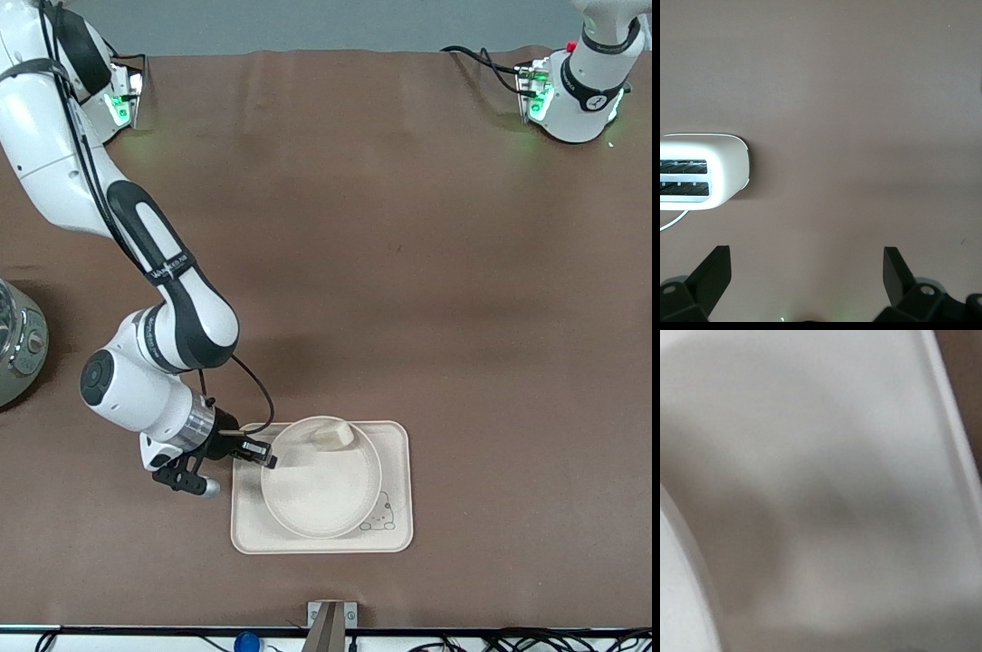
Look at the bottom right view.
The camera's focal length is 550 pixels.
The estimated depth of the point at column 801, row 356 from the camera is 7.5 inches.
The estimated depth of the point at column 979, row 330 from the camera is 6.5 inches.
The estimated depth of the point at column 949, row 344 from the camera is 6.7 inches.
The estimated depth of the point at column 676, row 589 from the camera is 6.9 inches.
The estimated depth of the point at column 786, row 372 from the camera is 7.6 inches.
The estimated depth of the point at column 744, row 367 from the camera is 7.9 inches.
